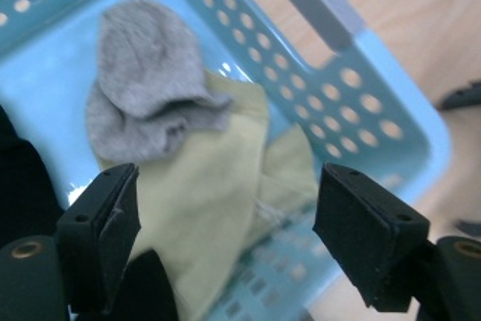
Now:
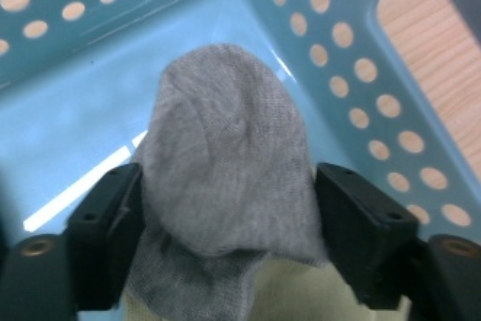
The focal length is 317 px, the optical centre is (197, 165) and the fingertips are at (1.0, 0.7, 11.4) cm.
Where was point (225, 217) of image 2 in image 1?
[152, 97]
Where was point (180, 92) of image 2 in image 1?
[113, 25]
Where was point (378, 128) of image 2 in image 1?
[249, 39]
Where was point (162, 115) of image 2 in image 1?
[103, 37]
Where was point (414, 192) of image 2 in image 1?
[278, 76]
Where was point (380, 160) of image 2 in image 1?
[257, 62]
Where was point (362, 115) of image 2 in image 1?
[239, 33]
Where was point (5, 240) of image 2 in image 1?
[21, 139]
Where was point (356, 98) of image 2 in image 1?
[233, 22]
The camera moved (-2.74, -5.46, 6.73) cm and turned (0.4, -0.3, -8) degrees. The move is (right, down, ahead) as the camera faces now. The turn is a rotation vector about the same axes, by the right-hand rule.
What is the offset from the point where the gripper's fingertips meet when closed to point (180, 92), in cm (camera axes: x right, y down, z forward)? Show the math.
In image 1: (113, 25)
Lens distortion: small
Without the rotation = (113, 25) rotated by (-0.4, 0.3, 8) degrees = (135, 18)
Disparity in y = 18 − 92 = -74 px
Pixels from centre = 18 − 165 = -147 px
Depth = (focal length × move down − pixels from centre × move ahead) / disparity = (317 × (-5.46) − (-147) × 6.73) / (-74) = (-1730.82 − (-989.31)) / (-74) = -741.51 / (-74) = 10.0 cm
Right of the camera = (x − centre x) × depth / focal length = (180 − 197) × 10.0 / 317 = -0.5 cm
Down from the camera = (y − centre y) × depth / focal length = (92 − 165) × 10.0 / 317 = -2.3 cm
From the fingertips = (right, down, depth) − fingertips = (-0.5, -2.3, 10.0) − (1.0, 0.7, 11.4) = (-1.5, -3.0, -1.4) cm
Between the fingers? no
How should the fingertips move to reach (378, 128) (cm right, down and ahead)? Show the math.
In image 1: (249, 39)
Lens distortion: small
Without the rotation = (249, 39) rotated by (-0.4, 0.3, 8) degrees = (267, 50)
Disparity in x = 267 − 378 = -111 px
Pixels from centre = 267 − 197 = 70 px
Depth = (focal length × move right − pixels from centre × move ahead) / disparity = (317 × (-2.74) − 70 × 6.73) / (-111) = (-868.58 − 471.1) / (-111) = -1339.68 / (-111) = 12.1 cm
Right of the camera = (x − centre x) × depth / focal length = (378 − 197) × 12.1 / 317 = 6.9 cm
Down from the camera = (y − centre y) × depth / focal length = (128 − 165) × 12.1 / 317 = -1.4 cm
From the fingertips = (right, down, depth) − fingertips = (6.9, -1.4, 12.1) − (1.0, 0.7, 11.4) = (5.9, -2.1, 0.7) cm
Between the fingers? no
